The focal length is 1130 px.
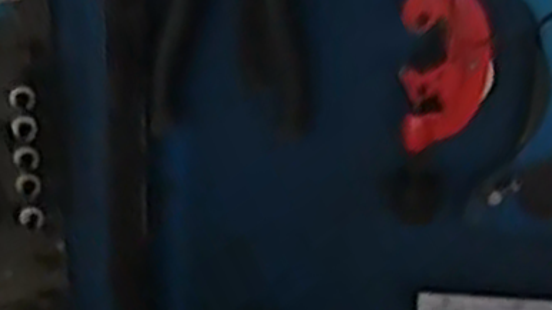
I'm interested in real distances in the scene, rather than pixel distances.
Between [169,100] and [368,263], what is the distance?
0.168m

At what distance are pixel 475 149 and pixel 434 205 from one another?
0.046 meters

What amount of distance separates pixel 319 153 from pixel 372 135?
0.116 feet

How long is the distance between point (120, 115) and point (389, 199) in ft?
0.576

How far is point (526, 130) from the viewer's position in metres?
0.697

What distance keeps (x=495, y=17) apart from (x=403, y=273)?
178 mm

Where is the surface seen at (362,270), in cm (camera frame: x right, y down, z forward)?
(5.7, 7.6, 73.4)

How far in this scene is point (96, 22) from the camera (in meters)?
0.660

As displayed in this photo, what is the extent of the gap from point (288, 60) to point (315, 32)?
0.025 meters

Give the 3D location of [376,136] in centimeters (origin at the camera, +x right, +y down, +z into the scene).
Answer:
(6.2, -1.2, 69.5)

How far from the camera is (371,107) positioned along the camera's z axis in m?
0.686

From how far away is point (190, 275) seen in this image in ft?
2.408

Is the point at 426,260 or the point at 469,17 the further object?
the point at 426,260

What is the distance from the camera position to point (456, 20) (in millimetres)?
664

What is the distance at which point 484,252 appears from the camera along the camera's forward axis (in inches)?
28.71

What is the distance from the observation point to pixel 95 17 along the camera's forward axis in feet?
2.162

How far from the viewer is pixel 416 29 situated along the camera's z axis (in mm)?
653

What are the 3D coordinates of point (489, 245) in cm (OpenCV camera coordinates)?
(13.9, 5.9, 72.6)

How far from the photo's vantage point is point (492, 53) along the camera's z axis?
26.50 inches
